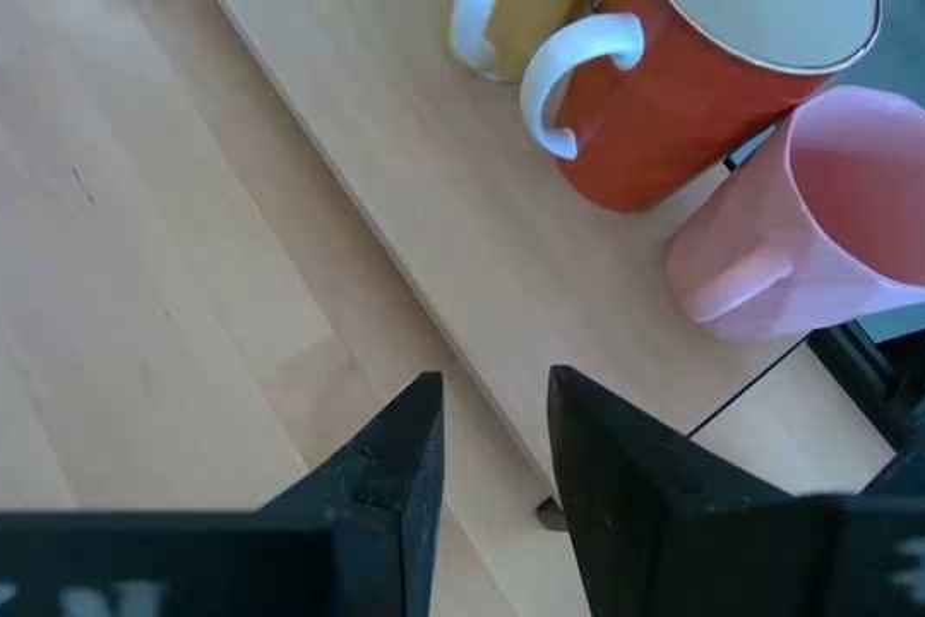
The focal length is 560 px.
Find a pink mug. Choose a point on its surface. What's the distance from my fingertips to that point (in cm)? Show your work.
Where the fingertips would meet: pixel (493, 405), depth ~ 10.9 cm
Pink mug: pixel (852, 204), depth ~ 24.7 cm
Forward = object depth - fingertip depth = 24.7 - 10.9 = 13.8 cm
Right of the fingertips ~ 17.5 cm
Down from the fingertips ~ -6.6 cm
Straight-line distance = sqrt(forward**2 + right**2 + down**2) = sqrt(13.8**2 + 17.5**2 + (-6.6)**2) = 23.2 cm
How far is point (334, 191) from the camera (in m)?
0.32
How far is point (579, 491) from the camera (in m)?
0.09
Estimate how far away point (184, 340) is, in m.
0.28
